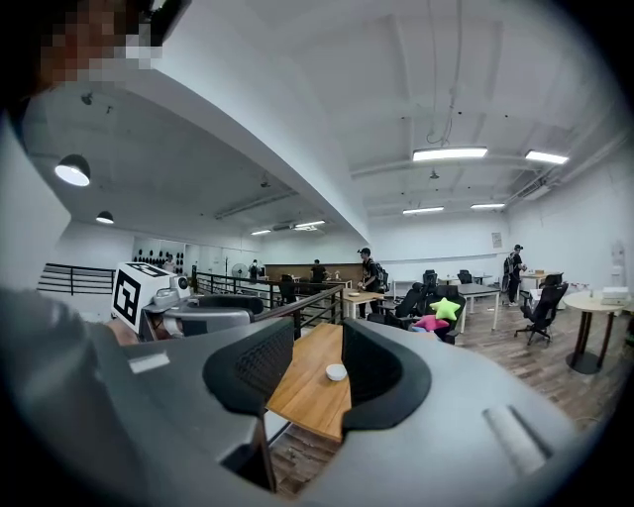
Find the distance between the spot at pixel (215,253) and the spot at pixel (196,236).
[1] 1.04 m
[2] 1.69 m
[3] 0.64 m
1
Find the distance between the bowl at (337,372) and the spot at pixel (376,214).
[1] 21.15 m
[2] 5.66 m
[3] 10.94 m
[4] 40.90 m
2
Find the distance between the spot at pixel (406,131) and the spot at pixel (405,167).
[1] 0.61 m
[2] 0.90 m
2
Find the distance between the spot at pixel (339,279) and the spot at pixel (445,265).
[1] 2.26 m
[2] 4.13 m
2
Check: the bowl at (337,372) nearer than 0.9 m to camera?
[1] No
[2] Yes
2
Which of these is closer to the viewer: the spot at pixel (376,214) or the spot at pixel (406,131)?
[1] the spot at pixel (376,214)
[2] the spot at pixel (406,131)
2
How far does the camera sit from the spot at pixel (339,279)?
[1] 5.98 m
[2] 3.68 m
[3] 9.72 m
1
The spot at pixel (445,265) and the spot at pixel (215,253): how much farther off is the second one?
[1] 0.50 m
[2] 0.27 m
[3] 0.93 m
3
